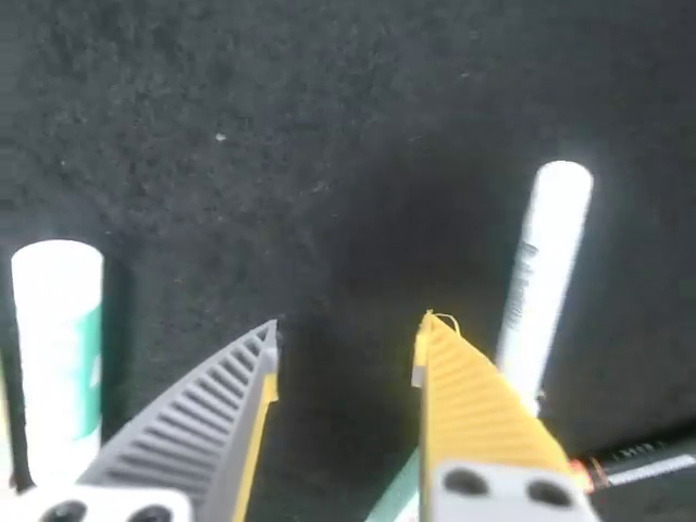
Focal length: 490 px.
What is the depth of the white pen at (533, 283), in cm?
14.0
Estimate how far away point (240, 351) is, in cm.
11.4
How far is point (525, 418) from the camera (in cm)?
8.8
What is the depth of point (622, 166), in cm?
12.9
